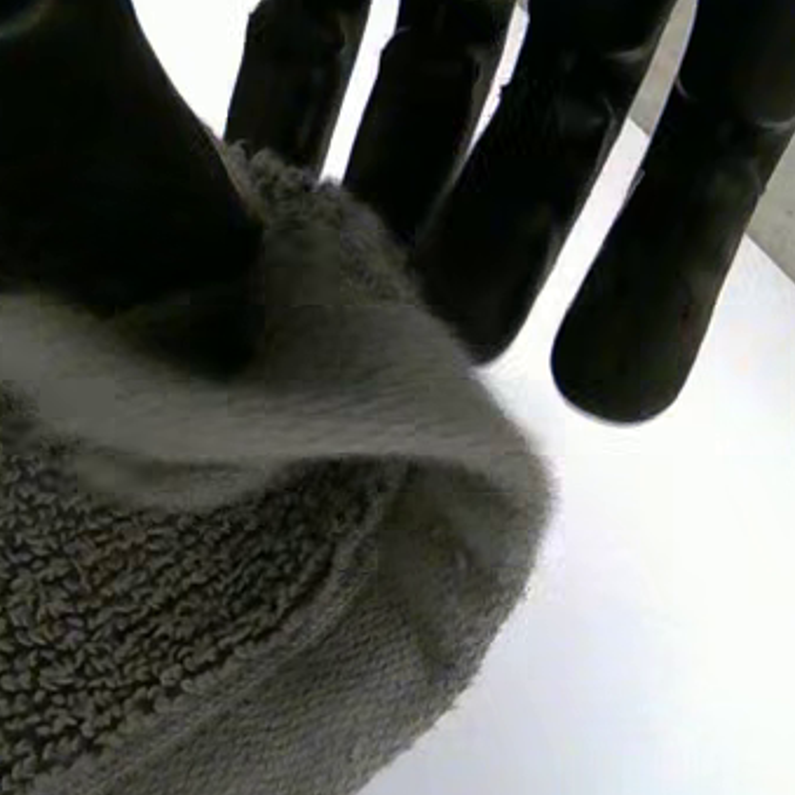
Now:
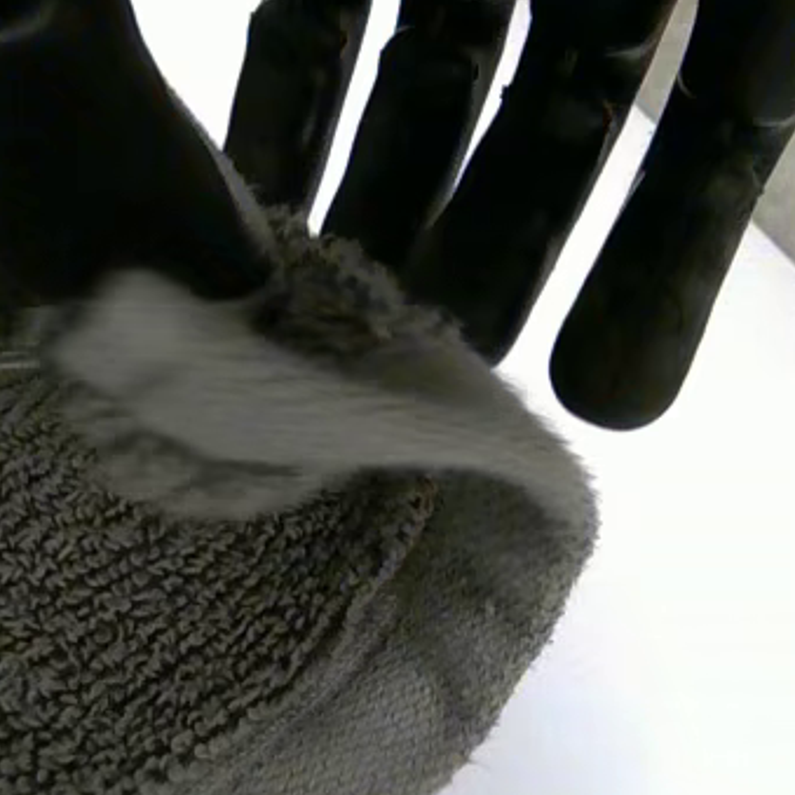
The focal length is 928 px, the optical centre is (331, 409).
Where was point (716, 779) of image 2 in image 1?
[626, 742]
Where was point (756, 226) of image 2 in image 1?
hidden
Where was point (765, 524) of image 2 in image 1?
[699, 493]
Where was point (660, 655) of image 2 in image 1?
[575, 620]
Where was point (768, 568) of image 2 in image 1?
[698, 536]
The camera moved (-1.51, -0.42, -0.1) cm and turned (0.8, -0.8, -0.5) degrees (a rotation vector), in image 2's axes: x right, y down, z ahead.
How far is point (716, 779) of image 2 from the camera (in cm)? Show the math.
Match in image 1: (626, 742)
Lens distortion: small
Without the rotation = (626, 742) rotated by (-0.8, 0.8, 0.5) degrees = (639, 761)
Shift in x = 639 - 716 = -77 px
Pixels from centre = 639 - 331 = 308 px
Depth = (focal length × move right - pixels from centre × move ahead) / shift = (928 × (-1.51) - 308 × (-0.1)) / (-77) = (-1401.28 - (-30.8)) / (-77) = -1370.48 / (-77) = 17.8 cm
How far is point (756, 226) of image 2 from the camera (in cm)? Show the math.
Match in image 1: hidden, so can't triangulate
Depth by eye ≈ 50.3 cm
